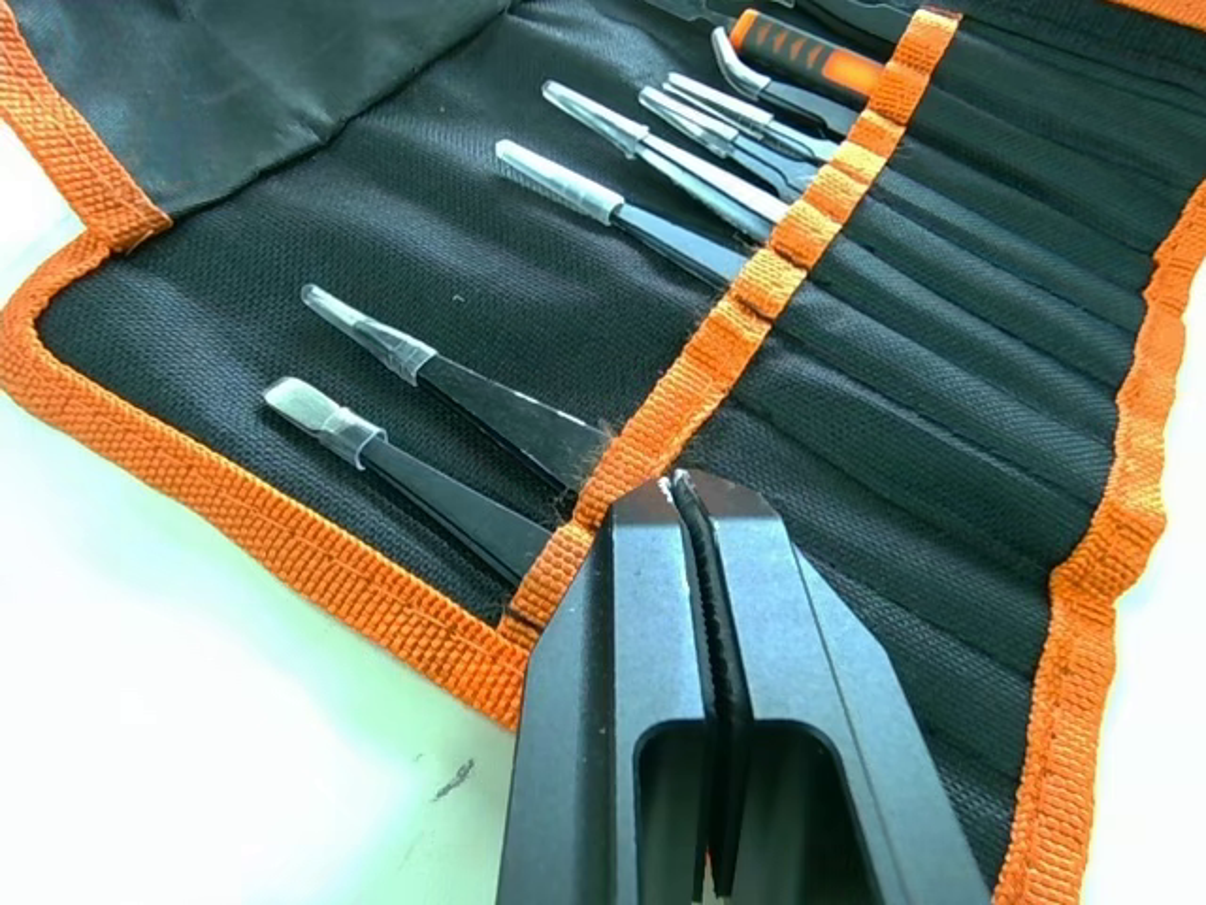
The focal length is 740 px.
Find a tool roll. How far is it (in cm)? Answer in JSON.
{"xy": [935, 368], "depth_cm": 12.0}
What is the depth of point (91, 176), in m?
0.12
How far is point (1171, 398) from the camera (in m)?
0.13
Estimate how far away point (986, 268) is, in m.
0.14
